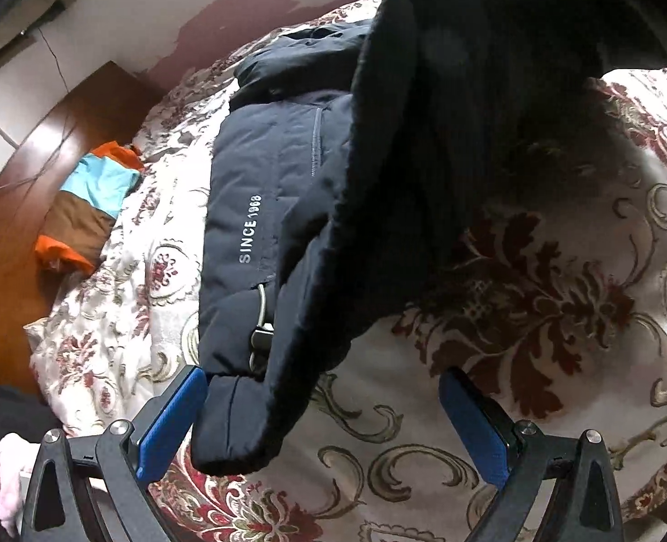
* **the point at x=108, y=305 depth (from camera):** 42.3 cm.
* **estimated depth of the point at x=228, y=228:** 19.2 cm.
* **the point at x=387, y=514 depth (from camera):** 12.9 cm.
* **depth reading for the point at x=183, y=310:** 19.6 cm.
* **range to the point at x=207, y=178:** 24.1 cm.
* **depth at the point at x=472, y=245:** 18.2 cm.
